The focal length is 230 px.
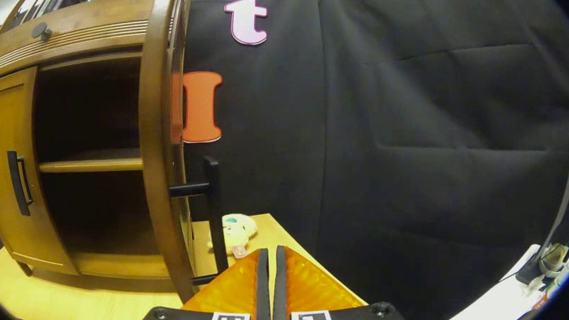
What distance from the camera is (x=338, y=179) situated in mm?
1113

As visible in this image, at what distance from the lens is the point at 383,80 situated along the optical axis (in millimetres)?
850

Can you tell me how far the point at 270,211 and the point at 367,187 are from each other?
493mm

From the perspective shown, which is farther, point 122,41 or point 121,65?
point 121,65

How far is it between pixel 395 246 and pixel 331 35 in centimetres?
118.7

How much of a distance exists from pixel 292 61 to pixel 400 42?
0.52 m

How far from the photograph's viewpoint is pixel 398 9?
68.1 cm

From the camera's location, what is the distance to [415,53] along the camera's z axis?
0.69 meters

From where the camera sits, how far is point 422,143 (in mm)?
747

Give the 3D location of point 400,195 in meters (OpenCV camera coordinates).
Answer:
(0.468, 0.164, 0.840)

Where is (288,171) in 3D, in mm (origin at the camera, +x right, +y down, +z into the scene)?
(22, 66, 1126)

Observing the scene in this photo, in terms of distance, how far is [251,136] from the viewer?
3.368 ft

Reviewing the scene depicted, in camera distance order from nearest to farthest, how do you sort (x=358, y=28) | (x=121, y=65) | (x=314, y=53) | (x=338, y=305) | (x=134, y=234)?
(x=338, y=305), (x=121, y=65), (x=134, y=234), (x=358, y=28), (x=314, y=53)

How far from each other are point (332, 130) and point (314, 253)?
833 millimetres

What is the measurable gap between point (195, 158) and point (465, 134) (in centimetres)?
106.2

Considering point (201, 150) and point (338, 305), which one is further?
point (201, 150)

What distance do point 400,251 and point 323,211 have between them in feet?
1.62

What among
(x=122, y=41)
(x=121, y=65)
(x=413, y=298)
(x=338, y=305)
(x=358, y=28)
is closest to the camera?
(x=338, y=305)

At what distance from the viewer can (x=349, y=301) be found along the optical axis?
0.08 metres

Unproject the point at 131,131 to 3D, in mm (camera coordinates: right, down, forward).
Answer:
(-500, -105, 633)

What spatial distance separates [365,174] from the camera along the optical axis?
38.71 inches

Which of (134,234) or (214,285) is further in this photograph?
(134,234)

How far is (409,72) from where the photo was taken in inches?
29.12
